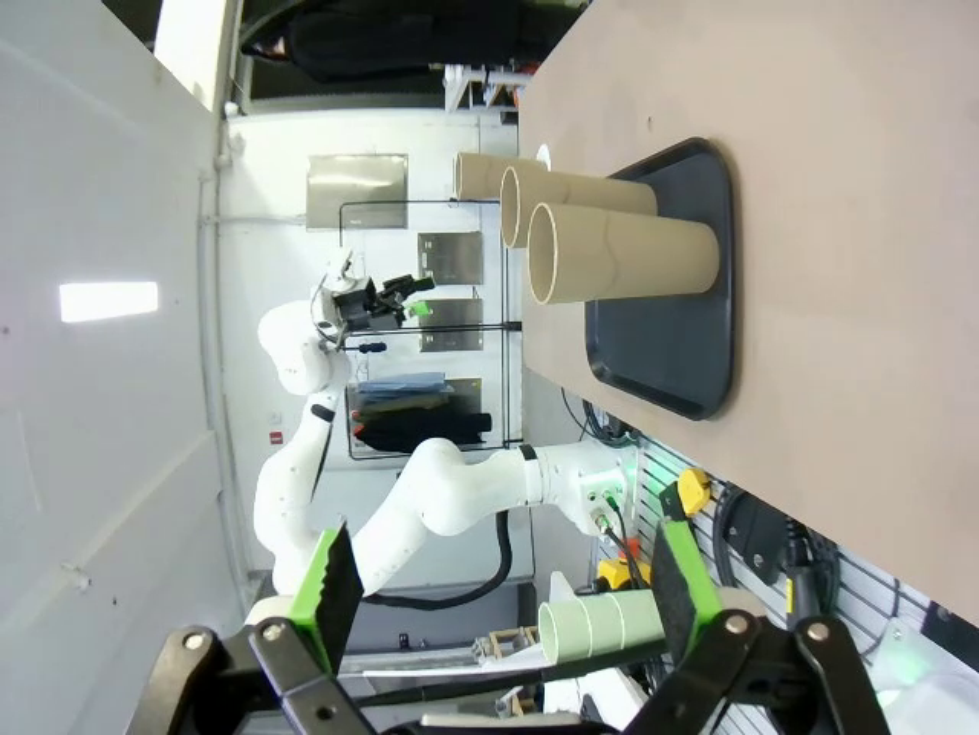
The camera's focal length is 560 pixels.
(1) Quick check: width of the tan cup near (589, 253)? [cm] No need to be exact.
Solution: 7 centimeters or so.
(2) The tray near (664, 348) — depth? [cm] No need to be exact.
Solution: Its depth is about 57 centimeters.
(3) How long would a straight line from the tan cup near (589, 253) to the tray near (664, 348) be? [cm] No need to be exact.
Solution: Best guess: 19 centimeters.
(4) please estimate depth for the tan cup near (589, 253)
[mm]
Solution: 424 millimeters.
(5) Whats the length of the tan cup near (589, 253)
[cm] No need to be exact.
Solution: Looks like 17 centimeters.
